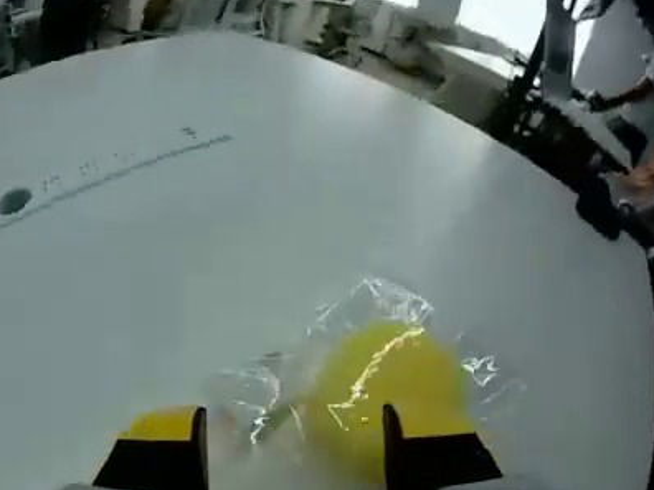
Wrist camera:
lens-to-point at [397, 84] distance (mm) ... 3628
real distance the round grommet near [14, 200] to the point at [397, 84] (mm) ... 3988
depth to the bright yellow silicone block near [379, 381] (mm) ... 153
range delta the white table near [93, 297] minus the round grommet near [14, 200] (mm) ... -39
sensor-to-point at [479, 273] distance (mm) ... 293
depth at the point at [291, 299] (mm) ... 231
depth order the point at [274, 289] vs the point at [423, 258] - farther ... point at [423, 258]
